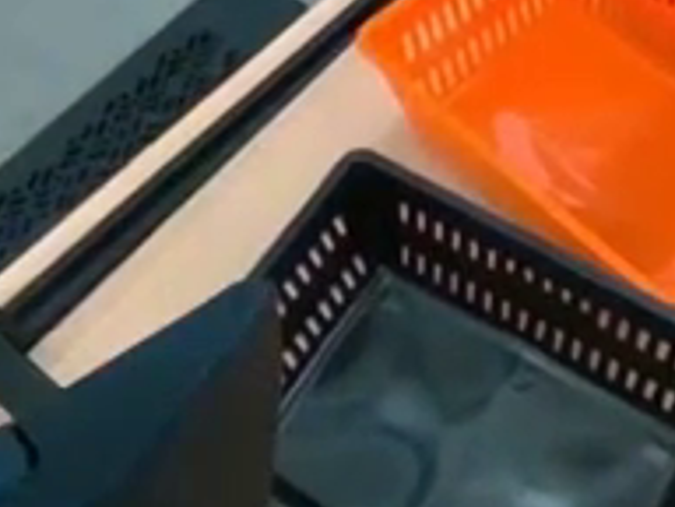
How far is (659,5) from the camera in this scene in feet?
1.406

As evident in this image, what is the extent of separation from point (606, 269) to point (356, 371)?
0.107 metres

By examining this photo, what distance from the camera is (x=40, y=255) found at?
489mm

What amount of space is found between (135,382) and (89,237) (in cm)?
41.2

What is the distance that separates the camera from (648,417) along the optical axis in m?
0.388

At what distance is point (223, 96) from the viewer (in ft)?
1.688

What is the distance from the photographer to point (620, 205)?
43.9 centimetres

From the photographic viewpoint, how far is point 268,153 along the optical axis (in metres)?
0.494

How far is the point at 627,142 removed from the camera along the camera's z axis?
17.68 inches

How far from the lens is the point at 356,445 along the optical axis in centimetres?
40.8

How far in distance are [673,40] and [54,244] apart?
26.8 centimetres

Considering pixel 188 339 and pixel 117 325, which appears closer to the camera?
pixel 188 339

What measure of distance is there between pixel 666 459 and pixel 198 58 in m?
0.598

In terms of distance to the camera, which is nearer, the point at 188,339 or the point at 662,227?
the point at 188,339

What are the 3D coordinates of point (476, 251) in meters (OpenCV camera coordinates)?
(0.048, -0.001, 0.389)

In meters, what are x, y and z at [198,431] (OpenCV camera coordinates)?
(-0.010, 0.012, 0.084)
